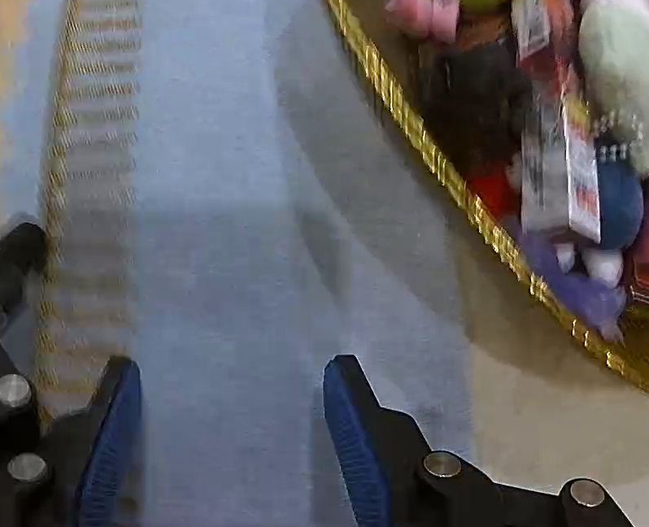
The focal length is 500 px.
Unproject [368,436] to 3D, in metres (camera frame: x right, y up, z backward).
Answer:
(0.009, -0.033, -0.092)

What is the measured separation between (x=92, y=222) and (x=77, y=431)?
7.9cm

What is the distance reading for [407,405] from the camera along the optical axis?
147 millimetres

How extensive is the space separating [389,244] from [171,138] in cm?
7.8

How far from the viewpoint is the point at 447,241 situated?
0.163 m

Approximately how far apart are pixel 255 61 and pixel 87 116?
0.062 metres

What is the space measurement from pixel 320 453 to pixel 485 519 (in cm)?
7.5

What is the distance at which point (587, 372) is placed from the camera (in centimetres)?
16.4

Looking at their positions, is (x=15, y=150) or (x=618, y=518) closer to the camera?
(x=618, y=518)

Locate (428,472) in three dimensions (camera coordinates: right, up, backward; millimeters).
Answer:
(19, -35, -80)

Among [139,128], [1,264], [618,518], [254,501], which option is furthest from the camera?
[139,128]

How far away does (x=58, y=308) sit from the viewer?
132mm

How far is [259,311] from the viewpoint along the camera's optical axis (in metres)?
0.145

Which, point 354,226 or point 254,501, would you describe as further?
point 354,226

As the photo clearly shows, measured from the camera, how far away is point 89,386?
0.422 ft

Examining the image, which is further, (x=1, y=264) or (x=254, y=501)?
(x=254, y=501)

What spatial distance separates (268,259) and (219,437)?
54mm

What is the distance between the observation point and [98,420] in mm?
85

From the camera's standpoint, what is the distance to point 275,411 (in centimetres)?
13.8

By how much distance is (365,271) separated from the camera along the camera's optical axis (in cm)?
15.5

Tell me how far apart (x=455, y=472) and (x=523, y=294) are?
0.099 meters

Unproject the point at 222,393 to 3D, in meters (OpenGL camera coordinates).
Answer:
(-0.028, -0.037, -0.137)

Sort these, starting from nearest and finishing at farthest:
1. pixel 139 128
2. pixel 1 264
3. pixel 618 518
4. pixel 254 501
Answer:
pixel 618 518 → pixel 1 264 → pixel 254 501 → pixel 139 128
